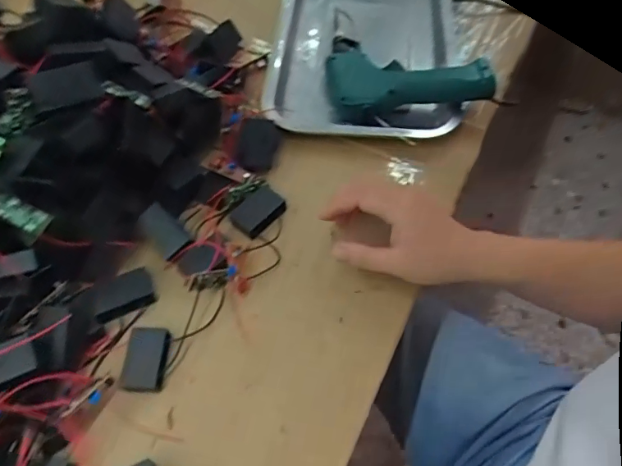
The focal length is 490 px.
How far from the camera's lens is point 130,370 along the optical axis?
378 mm

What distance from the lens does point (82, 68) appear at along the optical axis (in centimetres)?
37.9

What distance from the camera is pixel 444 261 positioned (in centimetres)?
38.6

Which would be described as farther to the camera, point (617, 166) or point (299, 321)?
point (617, 166)

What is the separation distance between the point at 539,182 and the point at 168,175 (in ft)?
4.426

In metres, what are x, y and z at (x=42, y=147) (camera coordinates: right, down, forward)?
(-0.202, -0.065, 0.366)

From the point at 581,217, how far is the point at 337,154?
123.9cm

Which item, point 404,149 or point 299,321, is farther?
point 404,149

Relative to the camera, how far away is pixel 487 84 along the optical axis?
0.485m

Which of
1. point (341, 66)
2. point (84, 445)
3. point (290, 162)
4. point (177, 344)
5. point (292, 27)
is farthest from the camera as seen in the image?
point (292, 27)

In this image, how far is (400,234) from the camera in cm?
37.5

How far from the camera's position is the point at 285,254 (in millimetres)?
435

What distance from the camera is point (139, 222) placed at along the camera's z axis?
0.422 metres

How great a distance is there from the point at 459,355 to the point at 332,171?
27.5 cm

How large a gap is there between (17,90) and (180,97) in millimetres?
131

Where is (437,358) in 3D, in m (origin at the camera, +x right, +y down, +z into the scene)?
(0.153, 0.152, 0.586)

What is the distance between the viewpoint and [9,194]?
1.158ft

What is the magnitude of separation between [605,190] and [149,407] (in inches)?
59.80

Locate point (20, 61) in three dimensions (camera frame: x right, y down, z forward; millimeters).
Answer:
(-254, -150, 426)

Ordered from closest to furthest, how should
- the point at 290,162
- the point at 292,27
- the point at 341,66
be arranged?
the point at 290,162 < the point at 341,66 < the point at 292,27

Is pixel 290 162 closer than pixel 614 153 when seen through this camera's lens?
Yes

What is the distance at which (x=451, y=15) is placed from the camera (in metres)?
0.616

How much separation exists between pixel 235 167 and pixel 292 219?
2.93 inches
